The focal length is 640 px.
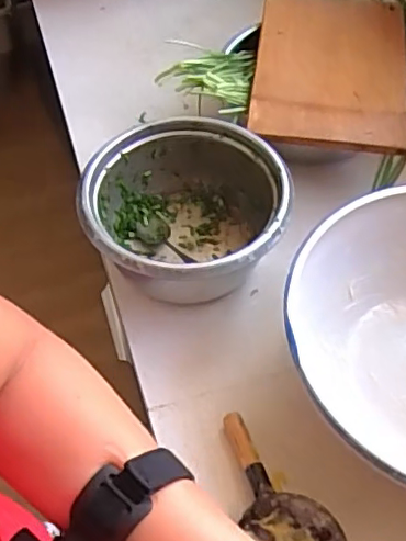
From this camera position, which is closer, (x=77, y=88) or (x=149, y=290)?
(x=149, y=290)

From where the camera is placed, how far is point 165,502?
347 mm

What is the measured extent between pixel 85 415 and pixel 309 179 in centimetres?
60.4

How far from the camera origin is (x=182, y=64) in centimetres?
85.2

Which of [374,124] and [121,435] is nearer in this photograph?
[121,435]

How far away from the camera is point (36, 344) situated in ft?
1.242

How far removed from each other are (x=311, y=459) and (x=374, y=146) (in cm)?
36.7

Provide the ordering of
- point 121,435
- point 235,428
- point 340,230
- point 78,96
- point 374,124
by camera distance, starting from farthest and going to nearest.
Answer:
1. point 78,96
2. point 374,124
3. point 340,230
4. point 235,428
5. point 121,435

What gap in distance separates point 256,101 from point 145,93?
0.224m

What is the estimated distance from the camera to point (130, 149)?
0.781 meters

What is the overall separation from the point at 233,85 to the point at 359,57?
0.584 feet

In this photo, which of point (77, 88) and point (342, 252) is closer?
point (342, 252)

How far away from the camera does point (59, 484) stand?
0.350 metres

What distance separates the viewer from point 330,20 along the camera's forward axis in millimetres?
927

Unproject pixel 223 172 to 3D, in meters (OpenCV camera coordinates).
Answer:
(0.026, -0.125, 0.815)

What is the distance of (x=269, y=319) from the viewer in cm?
74.9

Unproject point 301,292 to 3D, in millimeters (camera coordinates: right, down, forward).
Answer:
(104, 23, 691)

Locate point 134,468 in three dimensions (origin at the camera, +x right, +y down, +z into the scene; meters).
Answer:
(-0.037, 0.105, 0.345)

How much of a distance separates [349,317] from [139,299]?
24.1cm

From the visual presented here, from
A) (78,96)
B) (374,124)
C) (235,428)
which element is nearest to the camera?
(235,428)

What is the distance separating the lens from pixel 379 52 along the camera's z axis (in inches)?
34.00

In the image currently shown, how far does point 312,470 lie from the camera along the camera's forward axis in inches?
26.30

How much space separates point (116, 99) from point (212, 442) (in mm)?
558
